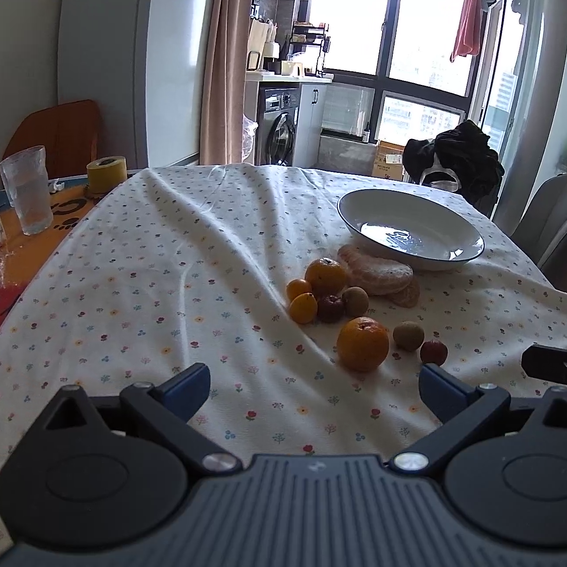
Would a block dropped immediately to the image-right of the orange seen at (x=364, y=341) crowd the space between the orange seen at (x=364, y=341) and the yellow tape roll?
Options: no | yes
no
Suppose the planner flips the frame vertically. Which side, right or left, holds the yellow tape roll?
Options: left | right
left
